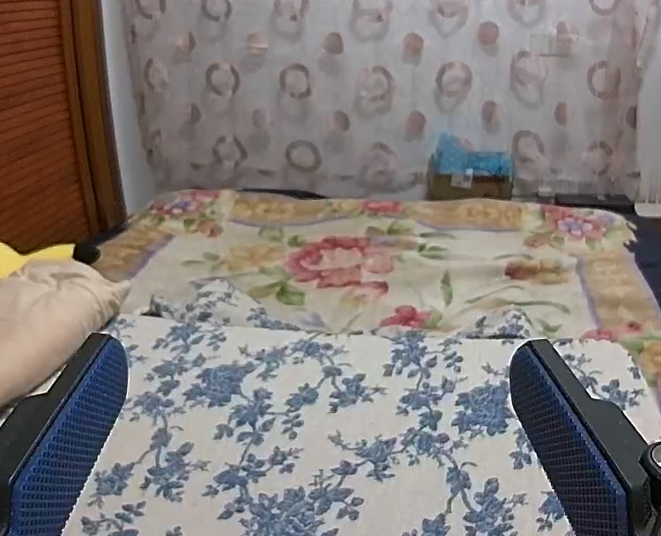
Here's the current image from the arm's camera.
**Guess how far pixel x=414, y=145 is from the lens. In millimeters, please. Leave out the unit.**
2147

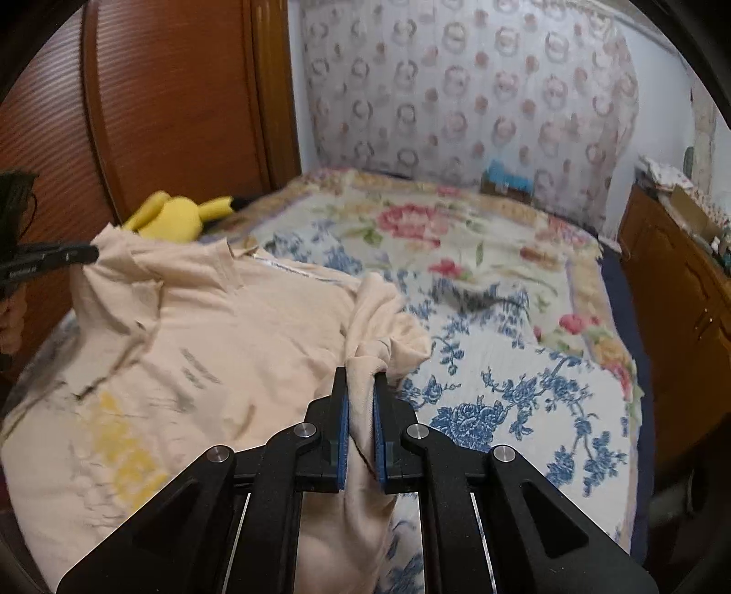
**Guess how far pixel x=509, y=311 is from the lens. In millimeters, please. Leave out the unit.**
451

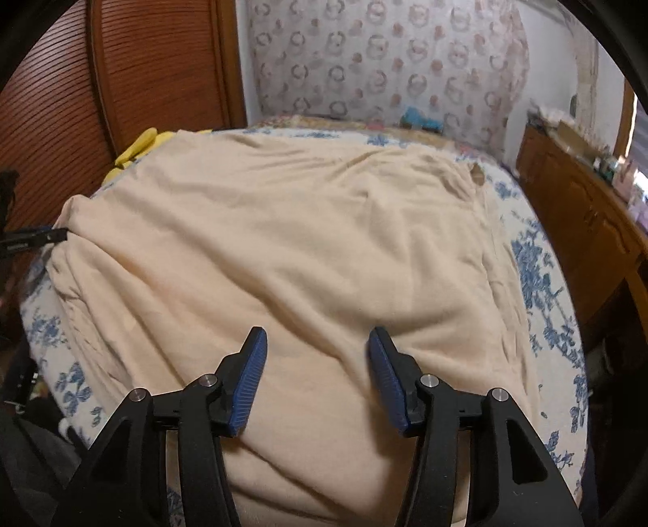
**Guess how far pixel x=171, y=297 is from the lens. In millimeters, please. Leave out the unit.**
144

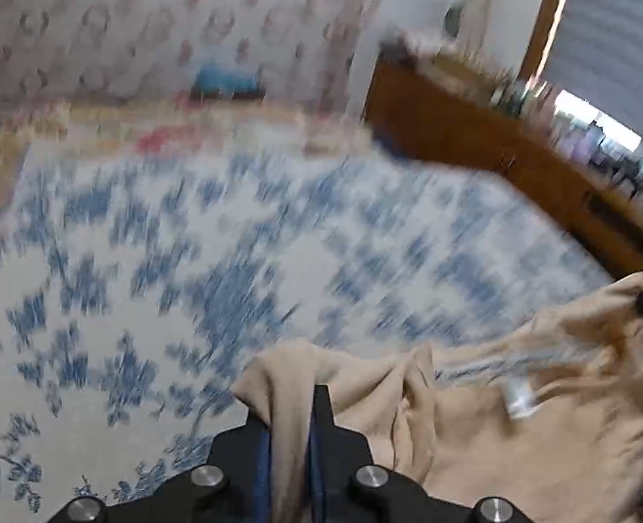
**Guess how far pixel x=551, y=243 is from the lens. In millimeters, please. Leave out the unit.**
498

